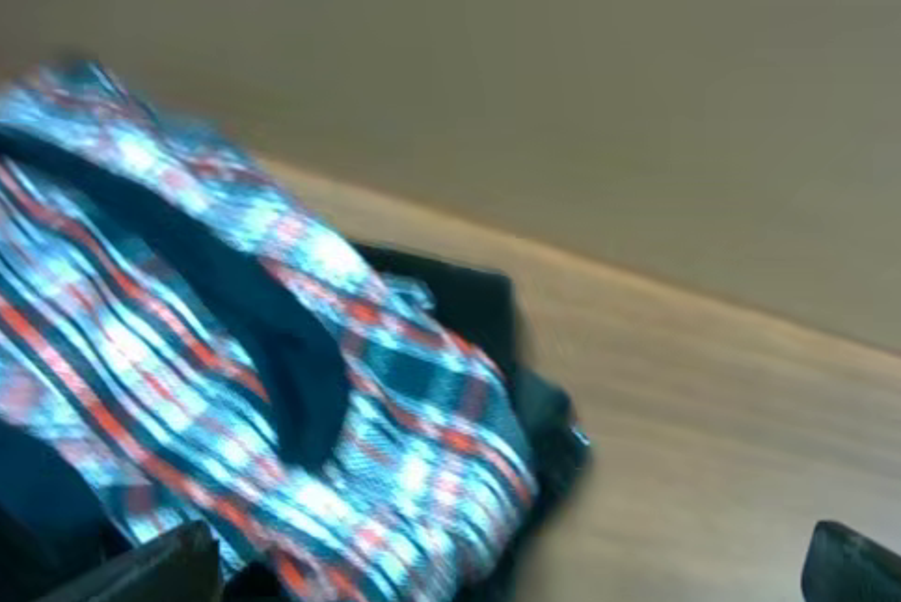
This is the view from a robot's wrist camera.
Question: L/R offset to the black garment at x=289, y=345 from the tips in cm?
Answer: 8.0 centimetres left

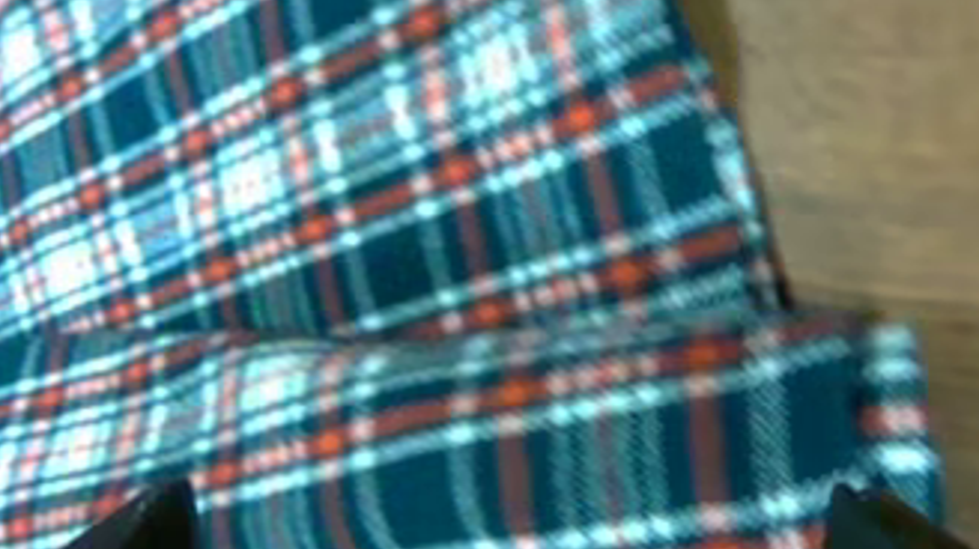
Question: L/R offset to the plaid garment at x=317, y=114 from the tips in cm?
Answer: 6.0 centimetres left

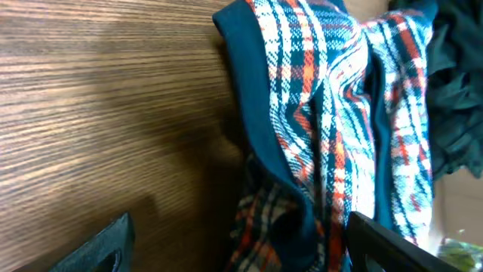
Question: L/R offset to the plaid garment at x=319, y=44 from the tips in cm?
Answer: 3.5 centimetres right

